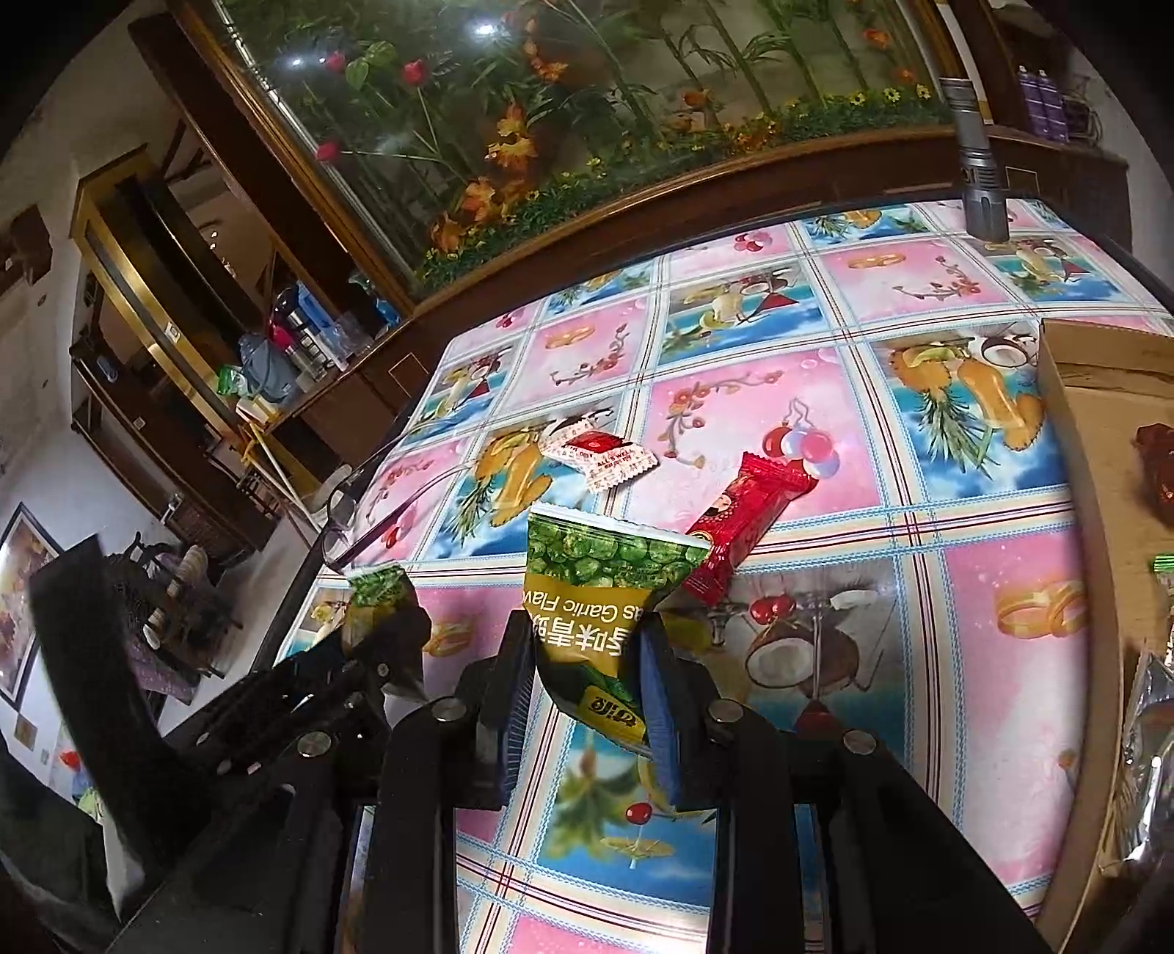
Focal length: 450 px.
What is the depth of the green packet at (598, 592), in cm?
12.6
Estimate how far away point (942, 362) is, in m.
0.177
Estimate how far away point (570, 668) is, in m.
0.111
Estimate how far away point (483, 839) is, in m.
0.145
